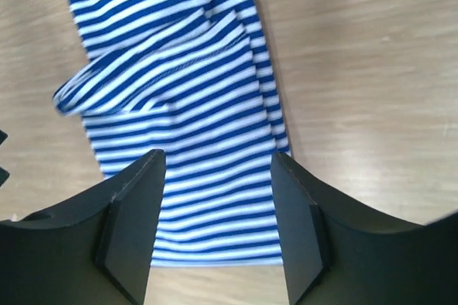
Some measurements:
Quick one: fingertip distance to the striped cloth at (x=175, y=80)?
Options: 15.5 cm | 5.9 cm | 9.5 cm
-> 9.5 cm
